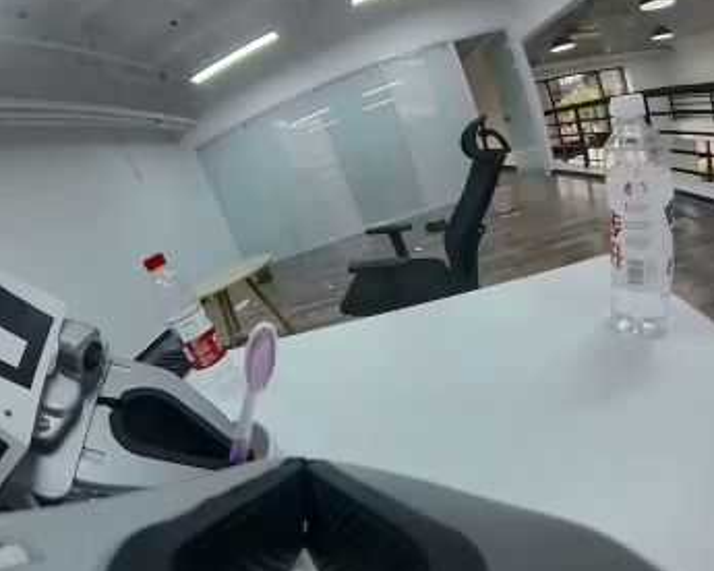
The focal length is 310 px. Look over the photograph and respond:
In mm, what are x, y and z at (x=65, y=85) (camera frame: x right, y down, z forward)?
(-2972, -2239, 2171)

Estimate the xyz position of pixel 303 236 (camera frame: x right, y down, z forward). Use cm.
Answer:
(-85.7, -79.7, 497.8)

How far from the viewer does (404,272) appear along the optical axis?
4.681 ft

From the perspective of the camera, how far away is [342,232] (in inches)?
194.02

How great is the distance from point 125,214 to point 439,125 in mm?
4322

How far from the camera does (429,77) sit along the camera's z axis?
4.05 meters

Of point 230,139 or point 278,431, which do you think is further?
point 230,139

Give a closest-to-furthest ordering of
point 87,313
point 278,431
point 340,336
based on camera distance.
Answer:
point 278,431
point 340,336
point 87,313

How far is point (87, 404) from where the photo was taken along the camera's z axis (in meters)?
0.11

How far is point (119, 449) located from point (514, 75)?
558.7 centimetres

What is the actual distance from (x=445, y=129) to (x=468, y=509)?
4.99 meters

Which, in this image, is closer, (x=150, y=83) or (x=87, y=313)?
(x=87, y=313)

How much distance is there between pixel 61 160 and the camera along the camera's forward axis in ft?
7.43

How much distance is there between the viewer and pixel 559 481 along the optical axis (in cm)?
17.9

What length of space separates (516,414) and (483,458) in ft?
0.17

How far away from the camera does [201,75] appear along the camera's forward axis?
3106mm

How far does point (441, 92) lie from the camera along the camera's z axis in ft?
13.51

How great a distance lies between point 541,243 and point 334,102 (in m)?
3.44

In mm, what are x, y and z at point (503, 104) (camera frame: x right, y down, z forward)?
(2417, -2912, 4598)

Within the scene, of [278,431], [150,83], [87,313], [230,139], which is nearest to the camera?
[278,431]

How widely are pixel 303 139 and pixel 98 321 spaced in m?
3.67

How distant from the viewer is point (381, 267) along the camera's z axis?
116.9cm

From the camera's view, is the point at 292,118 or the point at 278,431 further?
the point at 292,118
